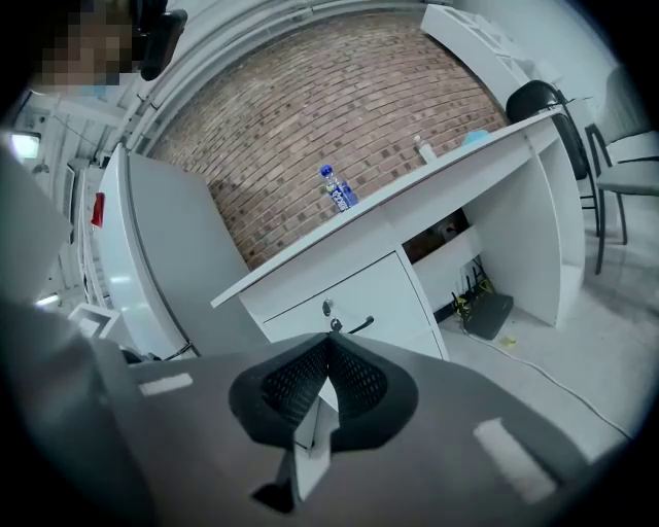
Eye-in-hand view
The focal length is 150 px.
| depth at the point at (248,165) | 77 cm. |
| the point at (425,262)/the point at (276,157) farther from lens | The point at (276,157). |
| depth of the point at (273,242) | 82 cm. |
| Distance (the point at (276,157), the point at (220,264)) | 62 cm. |
| camera range to the point at (212,245) | 63 cm. |
| the point at (220,264)/the point at (405,261) farther from lens | The point at (220,264). |
| the point at (405,261) ↔ the point at (425,262) distance | 51 cm. |
